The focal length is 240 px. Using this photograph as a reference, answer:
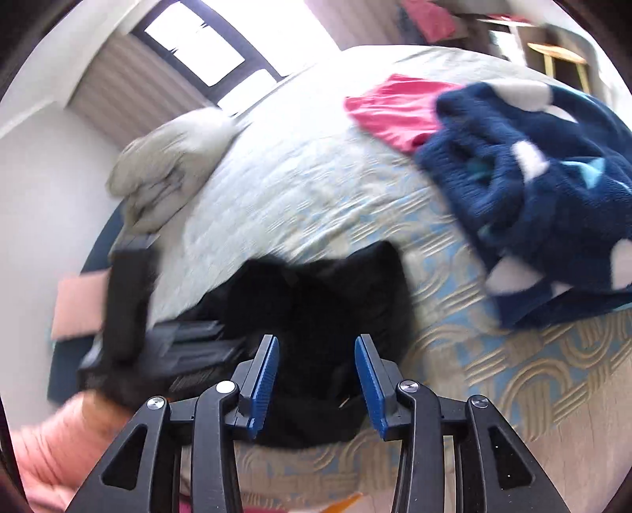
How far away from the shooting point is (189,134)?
2.686 feet

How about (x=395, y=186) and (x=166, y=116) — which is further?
(x=166, y=116)

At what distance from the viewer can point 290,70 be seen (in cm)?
189.5

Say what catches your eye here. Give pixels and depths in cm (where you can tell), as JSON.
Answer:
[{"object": "grey pillow", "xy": [170, 166], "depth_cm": 78.1}, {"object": "pants", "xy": [316, 292]}]

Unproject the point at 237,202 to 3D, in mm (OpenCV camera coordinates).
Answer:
(-186, -160, 533)

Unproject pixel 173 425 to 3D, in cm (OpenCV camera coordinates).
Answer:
(-4.9, 5.2, 6.0)

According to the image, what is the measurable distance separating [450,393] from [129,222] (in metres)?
1.36

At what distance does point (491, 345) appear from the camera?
144mm

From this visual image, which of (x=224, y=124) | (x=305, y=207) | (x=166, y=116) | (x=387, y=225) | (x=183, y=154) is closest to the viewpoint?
(x=387, y=225)

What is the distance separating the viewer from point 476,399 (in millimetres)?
63

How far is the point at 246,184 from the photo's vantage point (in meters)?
0.56

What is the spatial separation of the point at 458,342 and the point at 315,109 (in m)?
0.67

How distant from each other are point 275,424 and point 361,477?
0.09m

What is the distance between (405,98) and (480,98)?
0.744 feet

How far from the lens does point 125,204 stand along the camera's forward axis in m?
0.88

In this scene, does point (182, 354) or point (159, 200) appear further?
point (159, 200)

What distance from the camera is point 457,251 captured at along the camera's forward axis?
195 millimetres

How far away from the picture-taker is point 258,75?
73.19 inches
